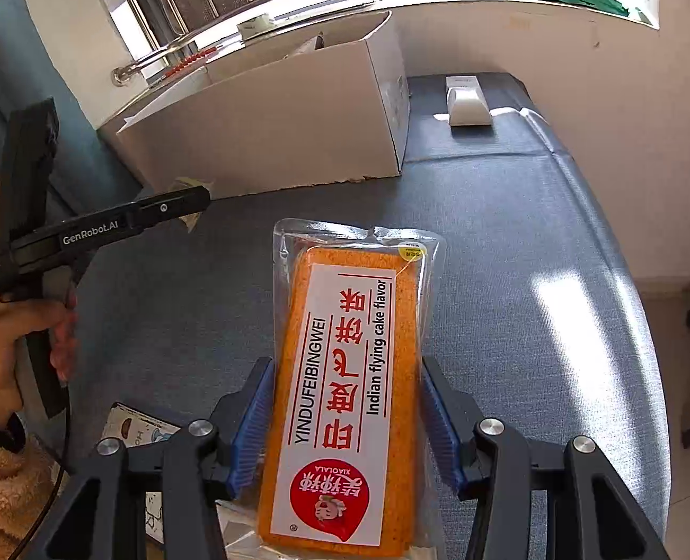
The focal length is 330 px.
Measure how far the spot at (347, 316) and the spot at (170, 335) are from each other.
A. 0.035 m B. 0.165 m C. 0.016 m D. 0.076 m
B.
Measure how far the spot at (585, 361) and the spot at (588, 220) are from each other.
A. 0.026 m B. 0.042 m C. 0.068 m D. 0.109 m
D.
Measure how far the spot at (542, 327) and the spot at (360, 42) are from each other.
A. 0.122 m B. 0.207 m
B.
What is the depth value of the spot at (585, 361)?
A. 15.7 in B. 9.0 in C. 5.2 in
C.
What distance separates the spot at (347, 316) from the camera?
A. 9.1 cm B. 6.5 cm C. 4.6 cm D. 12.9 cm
D.
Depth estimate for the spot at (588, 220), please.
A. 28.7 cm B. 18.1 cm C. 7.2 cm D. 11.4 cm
B.
